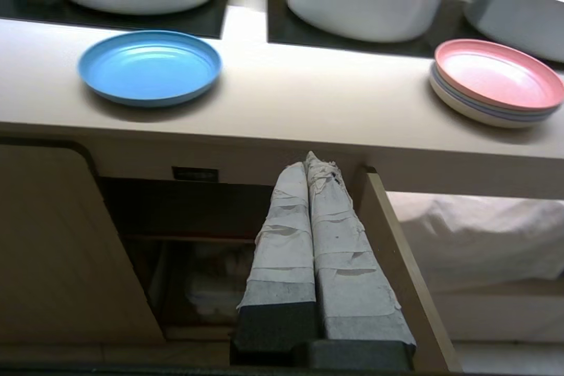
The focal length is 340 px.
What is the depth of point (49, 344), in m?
1.097
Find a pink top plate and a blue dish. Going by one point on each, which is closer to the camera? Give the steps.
Pink top plate: pixel (492, 72), depth ≈ 59.3 cm
Blue dish: pixel (146, 68), depth ≈ 51.8 cm
Compare the depths: 51.8 < 59.3
Answer: blue dish
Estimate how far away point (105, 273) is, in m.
0.699
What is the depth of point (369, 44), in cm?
66.3
